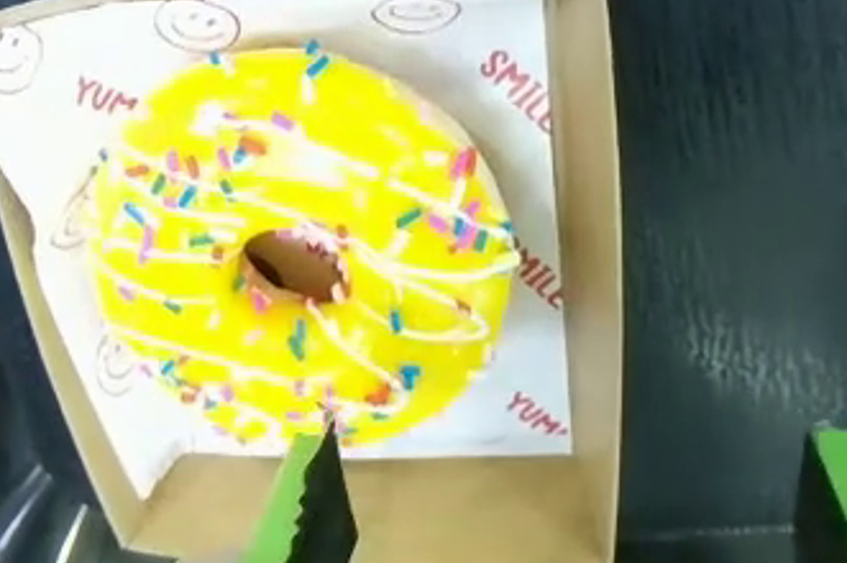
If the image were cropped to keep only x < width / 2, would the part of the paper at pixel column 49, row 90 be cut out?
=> no
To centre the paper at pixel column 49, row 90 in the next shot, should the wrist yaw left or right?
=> left
